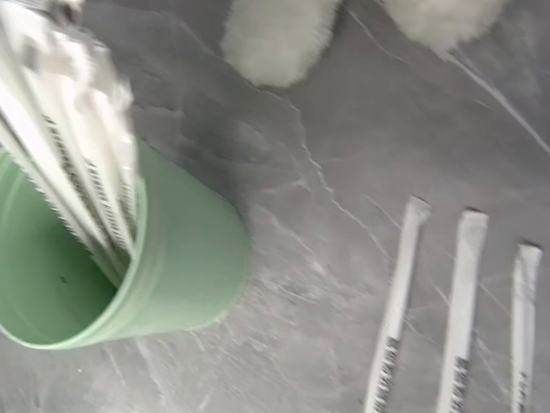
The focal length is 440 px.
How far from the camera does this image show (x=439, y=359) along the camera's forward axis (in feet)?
0.953

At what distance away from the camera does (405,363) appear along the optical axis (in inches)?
11.56

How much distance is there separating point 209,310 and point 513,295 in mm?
179

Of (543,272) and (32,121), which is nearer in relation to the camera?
(32,121)

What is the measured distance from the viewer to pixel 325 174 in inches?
12.78

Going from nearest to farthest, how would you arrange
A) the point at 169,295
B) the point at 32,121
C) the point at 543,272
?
1. the point at 32,121
2. the point at 169,295
3. the point at 543,272

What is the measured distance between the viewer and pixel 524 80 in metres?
0.312

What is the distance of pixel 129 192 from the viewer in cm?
18.6

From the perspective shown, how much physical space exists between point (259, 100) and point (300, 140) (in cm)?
4.4

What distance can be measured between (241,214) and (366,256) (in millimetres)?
90

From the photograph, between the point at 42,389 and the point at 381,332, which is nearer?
the point at 381,332

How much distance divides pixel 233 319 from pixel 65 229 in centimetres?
13.5

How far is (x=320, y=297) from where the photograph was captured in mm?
310

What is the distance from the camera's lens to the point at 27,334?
18.8 cm

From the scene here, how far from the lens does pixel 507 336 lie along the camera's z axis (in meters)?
0.288

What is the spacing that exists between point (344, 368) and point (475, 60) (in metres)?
0.202

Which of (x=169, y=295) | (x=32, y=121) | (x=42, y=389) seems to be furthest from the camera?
(x=42, y=389)

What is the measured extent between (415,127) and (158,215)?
0.640 feet

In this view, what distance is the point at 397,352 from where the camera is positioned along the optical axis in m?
0.295

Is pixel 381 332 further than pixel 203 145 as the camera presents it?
No

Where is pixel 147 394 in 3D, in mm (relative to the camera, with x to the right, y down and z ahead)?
(-98, 135, 320)

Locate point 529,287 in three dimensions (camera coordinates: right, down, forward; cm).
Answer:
(14.1, 4.5, 29.0)

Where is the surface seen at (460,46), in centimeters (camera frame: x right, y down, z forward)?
(11.4, -9.5, 32.3)
